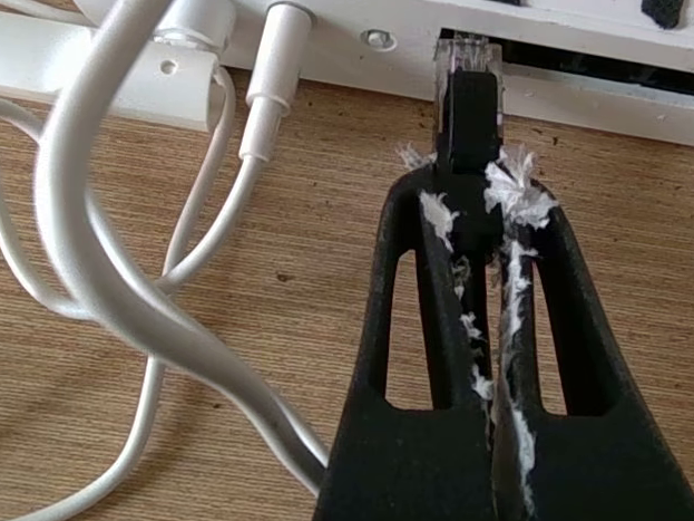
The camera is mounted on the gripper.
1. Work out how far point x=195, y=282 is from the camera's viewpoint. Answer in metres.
0.147 m
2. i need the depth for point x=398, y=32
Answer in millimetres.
135 mm
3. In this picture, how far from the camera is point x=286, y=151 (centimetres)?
15.6 cm
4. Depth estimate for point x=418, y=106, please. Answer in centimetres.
15.9 cm
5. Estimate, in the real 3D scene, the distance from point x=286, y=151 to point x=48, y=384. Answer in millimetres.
65 mm
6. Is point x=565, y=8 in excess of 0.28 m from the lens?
No
